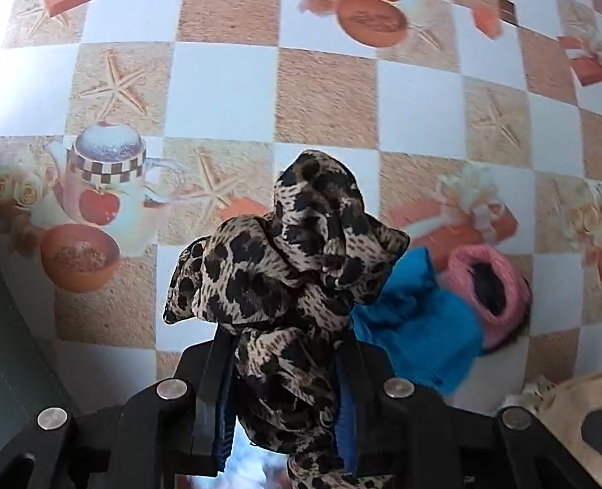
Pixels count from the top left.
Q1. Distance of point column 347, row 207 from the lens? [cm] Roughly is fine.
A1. 9 centimetres

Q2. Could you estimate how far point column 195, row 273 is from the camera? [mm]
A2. 105 millimetres

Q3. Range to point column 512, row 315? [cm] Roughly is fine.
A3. 25 centimetres

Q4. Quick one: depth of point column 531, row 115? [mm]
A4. 259 millimetres

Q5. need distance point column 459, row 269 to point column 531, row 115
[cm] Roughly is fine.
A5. 14 centimetres

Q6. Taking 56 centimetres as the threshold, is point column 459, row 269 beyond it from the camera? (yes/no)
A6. No

